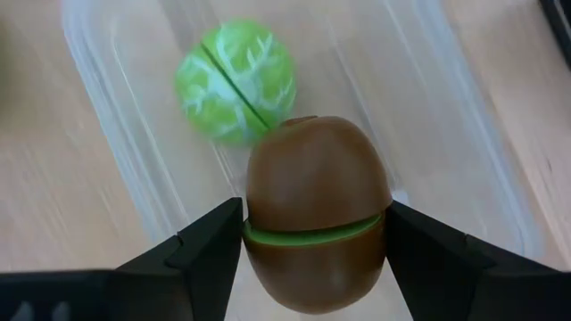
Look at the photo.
Could you estimate how far the brown kiwi at pixel [314, 205] is from the camera?
8.4 centimeters
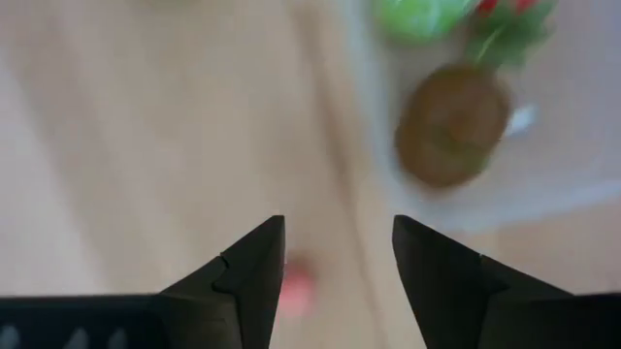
Could you estimate how far the kiwi at pixel [451, 136] is from the camera?
15.0 centimeters
